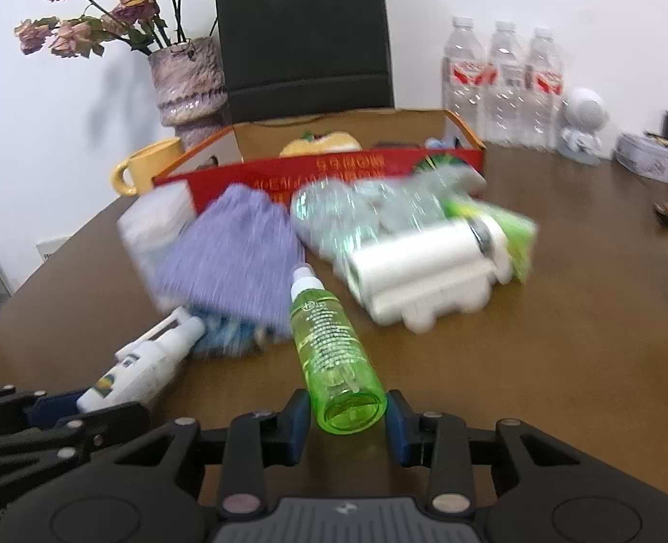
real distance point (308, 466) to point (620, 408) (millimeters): 171
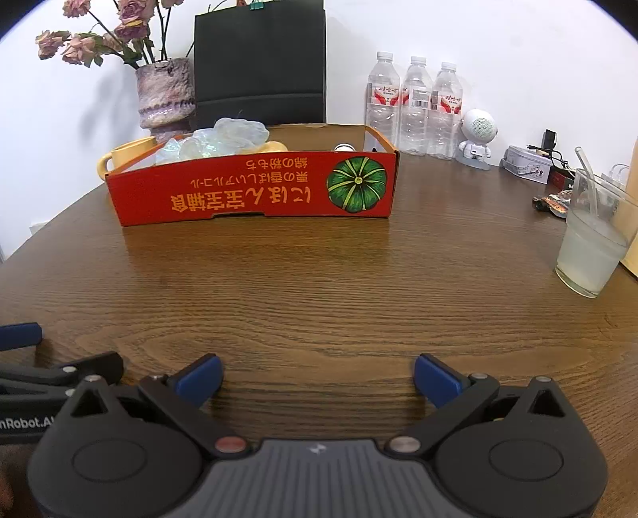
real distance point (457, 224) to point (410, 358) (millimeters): 202
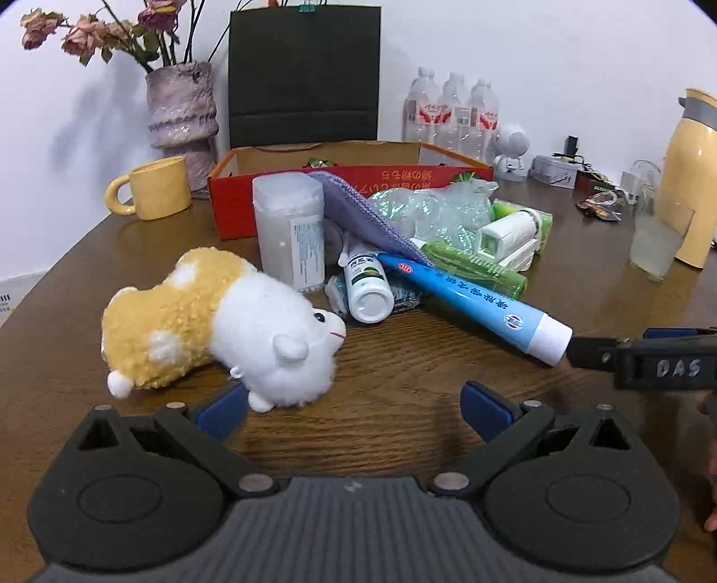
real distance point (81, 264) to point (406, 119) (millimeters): 629
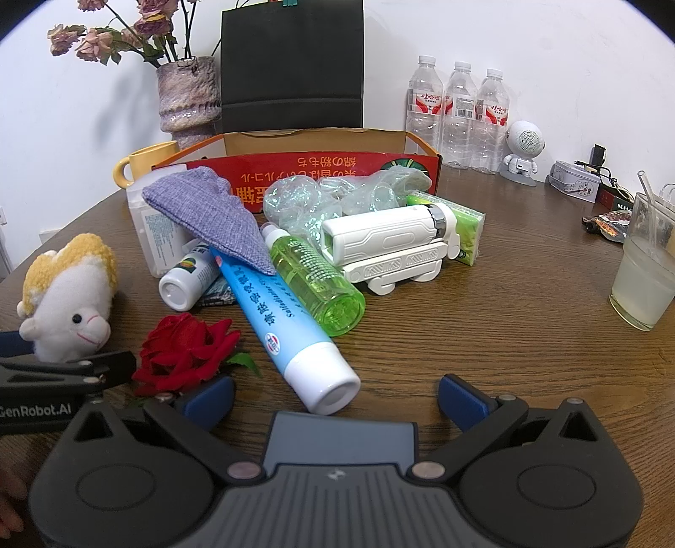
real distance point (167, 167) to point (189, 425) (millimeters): 248
